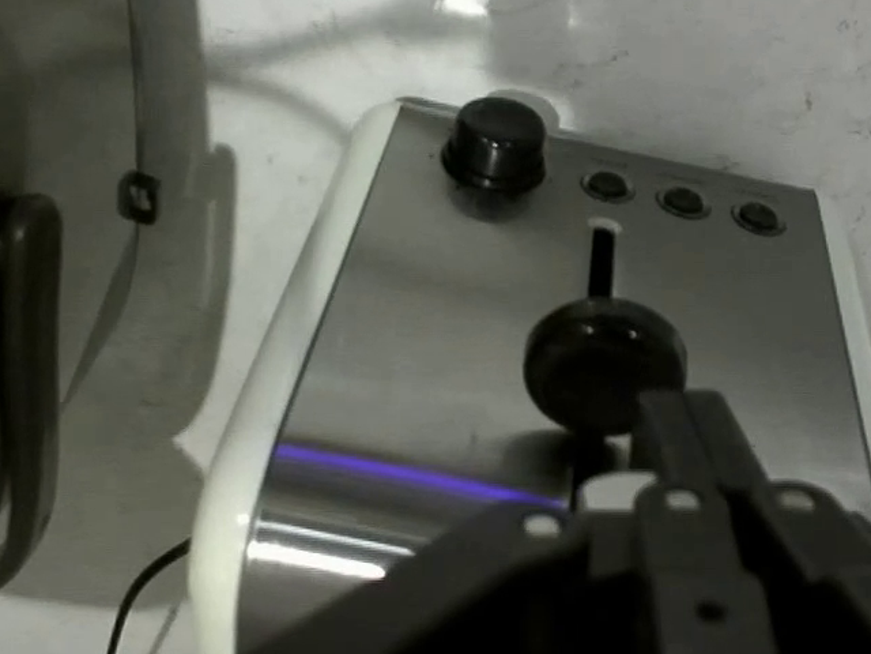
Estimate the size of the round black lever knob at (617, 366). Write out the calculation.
Real size ≈ 3.1 cm
Edge pixels: (524, 366), (685, 366)
Apparent size = 685 - 524 = 161 px
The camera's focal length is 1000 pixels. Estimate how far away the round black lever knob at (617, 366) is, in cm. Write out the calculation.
Depth = focal length × real size / apparent size = 1000 × 3.1 / 161 = 19.3 cm
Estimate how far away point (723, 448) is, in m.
0.144
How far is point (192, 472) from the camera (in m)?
0.472
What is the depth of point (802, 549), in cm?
11.6
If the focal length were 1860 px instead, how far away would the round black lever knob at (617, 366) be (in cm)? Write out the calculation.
Depth = focal length × real size / apparent size = 1860 × 3.1 / 161 = 35.8 cm
